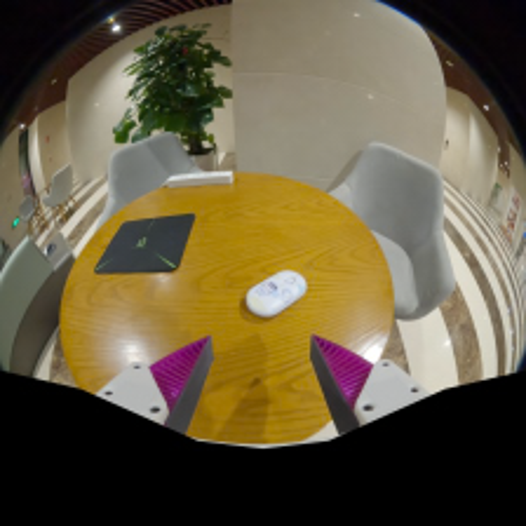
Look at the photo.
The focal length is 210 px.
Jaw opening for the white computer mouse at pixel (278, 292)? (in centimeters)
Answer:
5.2
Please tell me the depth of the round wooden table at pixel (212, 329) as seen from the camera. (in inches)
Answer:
11.6
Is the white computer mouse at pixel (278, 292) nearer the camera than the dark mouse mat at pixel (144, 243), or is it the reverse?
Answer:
white computer mouse
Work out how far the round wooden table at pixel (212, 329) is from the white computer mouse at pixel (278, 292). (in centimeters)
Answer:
11.6
